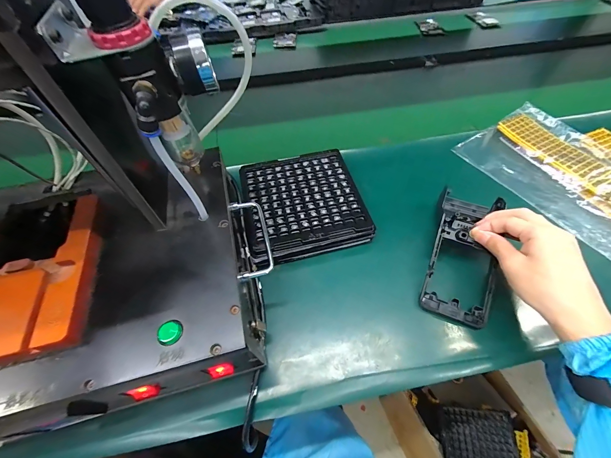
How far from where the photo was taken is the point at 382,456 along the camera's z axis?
2.607 feet

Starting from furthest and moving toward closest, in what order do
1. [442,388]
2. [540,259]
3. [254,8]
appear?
[254,8] > [442,388] > [540,259]

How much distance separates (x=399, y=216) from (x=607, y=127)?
45.0 centimetres

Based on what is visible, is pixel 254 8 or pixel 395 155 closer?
pixel 395 155

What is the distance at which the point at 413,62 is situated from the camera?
0.682 m

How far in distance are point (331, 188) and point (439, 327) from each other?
22.7cm

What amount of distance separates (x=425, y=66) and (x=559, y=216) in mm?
503

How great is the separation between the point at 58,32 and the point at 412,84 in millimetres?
710

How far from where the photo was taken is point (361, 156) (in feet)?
1.470

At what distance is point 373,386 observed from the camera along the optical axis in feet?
0.906

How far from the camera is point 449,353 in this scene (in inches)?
12.00

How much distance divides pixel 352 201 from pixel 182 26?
0.908 metres

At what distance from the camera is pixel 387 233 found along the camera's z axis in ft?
1.234

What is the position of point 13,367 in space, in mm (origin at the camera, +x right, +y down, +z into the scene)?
(-211, 100, 194)

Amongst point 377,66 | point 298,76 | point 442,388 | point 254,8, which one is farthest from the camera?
point 254,8

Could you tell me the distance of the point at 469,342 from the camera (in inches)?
11.96

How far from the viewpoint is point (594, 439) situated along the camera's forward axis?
21.0 cm

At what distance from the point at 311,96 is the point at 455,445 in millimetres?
908

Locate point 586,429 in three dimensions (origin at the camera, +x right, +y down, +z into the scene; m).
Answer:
(0.227, 0.162, 0.216)

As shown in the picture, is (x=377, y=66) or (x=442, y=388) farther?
(x=442, y=388)

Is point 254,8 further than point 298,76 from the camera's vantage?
Yes

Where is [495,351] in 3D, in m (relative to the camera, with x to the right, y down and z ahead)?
(0.209, 0.134, 0.294)

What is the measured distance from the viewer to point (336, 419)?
1.670ft
